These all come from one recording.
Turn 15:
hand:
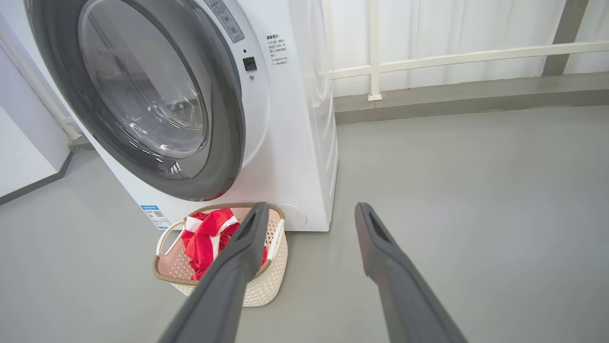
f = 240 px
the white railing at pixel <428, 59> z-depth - 117 centimetres
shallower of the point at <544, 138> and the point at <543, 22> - the point at <544, 138>
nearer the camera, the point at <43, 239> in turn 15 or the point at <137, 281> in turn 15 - the point at <137, 281> in turn 15
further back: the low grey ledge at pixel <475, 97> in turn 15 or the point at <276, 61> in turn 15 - the low grey ledge at pixel <475, 97> in turn 15
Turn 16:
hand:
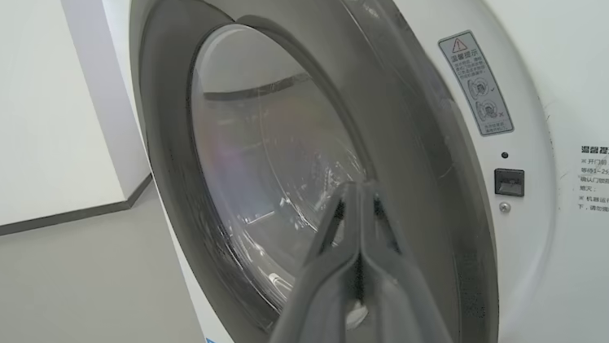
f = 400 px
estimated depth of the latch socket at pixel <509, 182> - 30 centimetres
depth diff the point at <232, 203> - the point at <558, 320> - 22 centimetres
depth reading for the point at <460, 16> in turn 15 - 109 centimetres
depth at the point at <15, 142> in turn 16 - 139 centimetres
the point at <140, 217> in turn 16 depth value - 164 centimetres
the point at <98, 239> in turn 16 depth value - 153 centimetres
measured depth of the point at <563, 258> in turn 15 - 48 centimetres
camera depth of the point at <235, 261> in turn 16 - 52 centimetres
